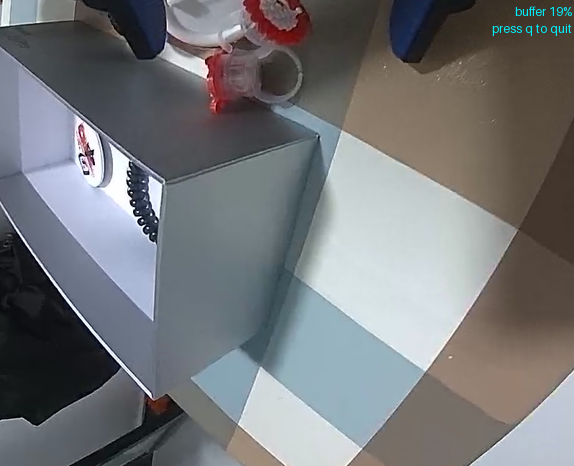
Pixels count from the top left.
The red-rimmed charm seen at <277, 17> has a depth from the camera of 5 in.
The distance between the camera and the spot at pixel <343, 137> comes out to 5 in.
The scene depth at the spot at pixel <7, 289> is 18 in.
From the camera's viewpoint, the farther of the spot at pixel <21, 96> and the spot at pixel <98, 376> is the spot at pixel <98, 376>.
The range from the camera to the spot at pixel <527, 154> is 4 in.
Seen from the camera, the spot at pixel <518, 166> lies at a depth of 4 in.
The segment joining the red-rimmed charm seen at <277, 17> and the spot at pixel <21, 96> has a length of 7 in.
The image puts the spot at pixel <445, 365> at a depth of 6 in.
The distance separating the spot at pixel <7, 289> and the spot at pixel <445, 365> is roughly 20 in.
